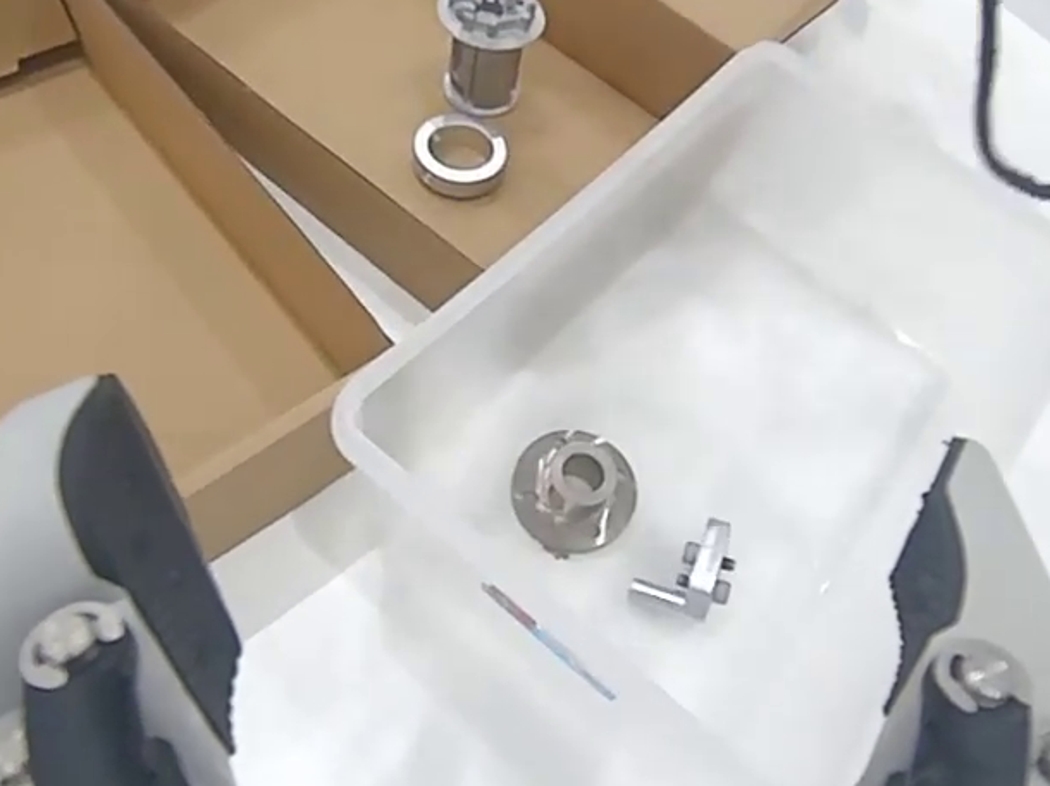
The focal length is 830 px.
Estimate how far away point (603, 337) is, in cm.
41.2
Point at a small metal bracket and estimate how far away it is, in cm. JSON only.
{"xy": [687, 582], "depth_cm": 35.1}
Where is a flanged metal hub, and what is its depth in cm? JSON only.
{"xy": [579, 496], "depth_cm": 35.1}
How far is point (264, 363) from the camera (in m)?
0.377
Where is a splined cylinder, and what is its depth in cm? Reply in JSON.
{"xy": [486, 43], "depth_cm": 42.8}
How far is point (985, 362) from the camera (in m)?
0.416
